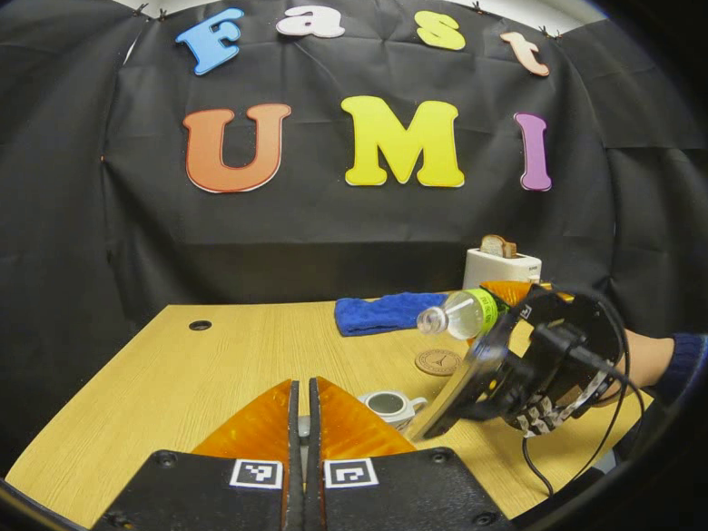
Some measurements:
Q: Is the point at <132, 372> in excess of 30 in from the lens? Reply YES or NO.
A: NO
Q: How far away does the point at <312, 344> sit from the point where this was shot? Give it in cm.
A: around 53.5 cm
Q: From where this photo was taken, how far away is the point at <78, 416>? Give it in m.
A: around 0.201 m
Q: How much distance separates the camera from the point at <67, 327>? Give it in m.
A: around 0.457 m
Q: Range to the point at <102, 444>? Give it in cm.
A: around 17.6 cm
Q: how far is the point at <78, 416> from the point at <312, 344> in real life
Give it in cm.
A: around 44.1 cm
